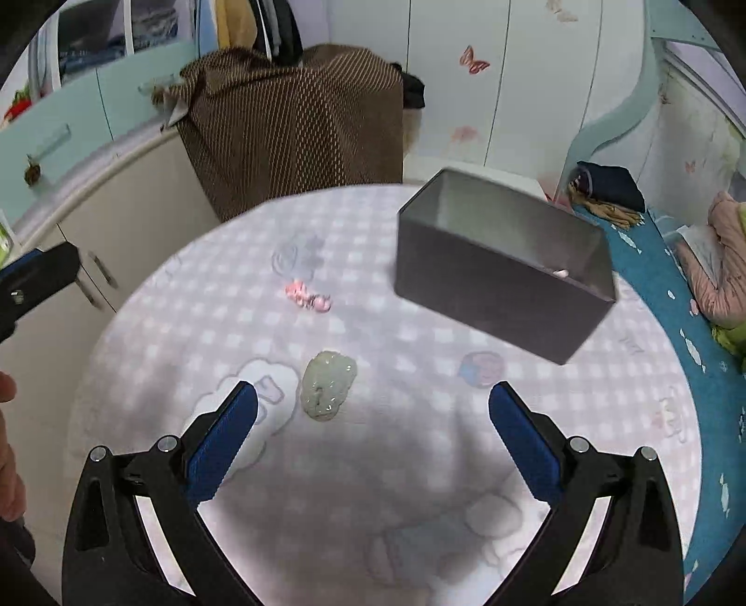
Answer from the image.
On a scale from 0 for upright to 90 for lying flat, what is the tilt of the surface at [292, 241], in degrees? 90
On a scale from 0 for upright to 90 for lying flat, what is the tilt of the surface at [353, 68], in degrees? 37
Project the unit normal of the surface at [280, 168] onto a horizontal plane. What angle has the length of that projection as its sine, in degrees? 84
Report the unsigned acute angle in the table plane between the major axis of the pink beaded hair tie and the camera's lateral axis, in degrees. 35
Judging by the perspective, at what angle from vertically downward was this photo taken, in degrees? 41
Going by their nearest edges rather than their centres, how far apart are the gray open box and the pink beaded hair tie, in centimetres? 4.8
